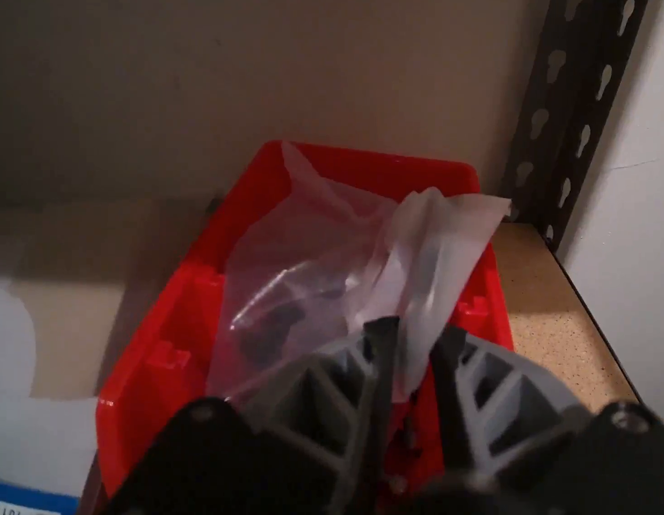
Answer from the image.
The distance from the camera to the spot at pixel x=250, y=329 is 147 millimeters.
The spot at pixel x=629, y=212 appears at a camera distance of 320 millimeters.
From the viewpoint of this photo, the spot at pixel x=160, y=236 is 206 millimeters away.
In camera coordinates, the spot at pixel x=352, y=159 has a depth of 212 millimeters.
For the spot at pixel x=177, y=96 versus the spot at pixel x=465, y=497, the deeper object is the spot at pixel x=177, y=96.
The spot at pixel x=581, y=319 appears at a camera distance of 229 millimeters.
